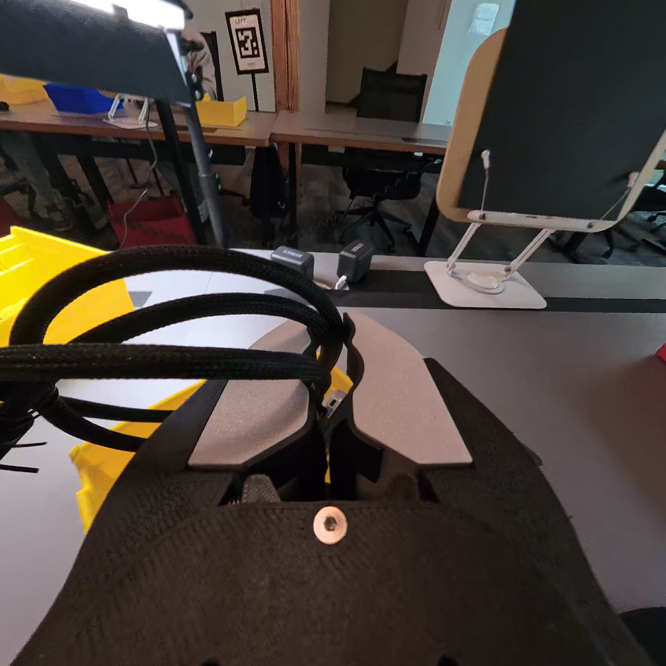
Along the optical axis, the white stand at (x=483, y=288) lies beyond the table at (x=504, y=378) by 159mm.
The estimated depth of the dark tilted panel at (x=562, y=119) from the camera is 409mm.
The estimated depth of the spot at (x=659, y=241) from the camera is 2699mm.
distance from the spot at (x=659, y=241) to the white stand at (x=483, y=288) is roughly 3626mm
